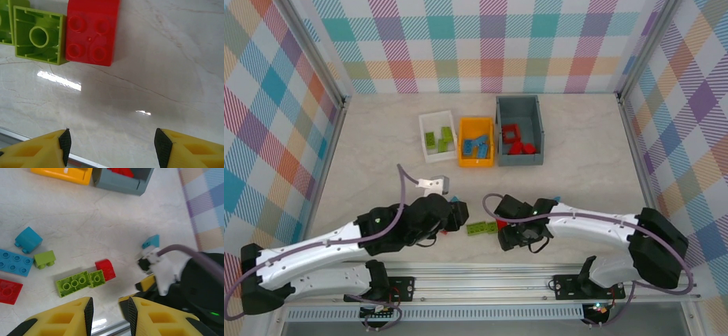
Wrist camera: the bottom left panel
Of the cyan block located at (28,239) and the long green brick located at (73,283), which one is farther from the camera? The long green brick.
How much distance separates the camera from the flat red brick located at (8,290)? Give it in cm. About 20.7 cm.
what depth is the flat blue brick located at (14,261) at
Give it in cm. About 22.0 cm.
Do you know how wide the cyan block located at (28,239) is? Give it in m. About 0.034 m.
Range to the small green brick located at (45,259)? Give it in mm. About 235 mm.
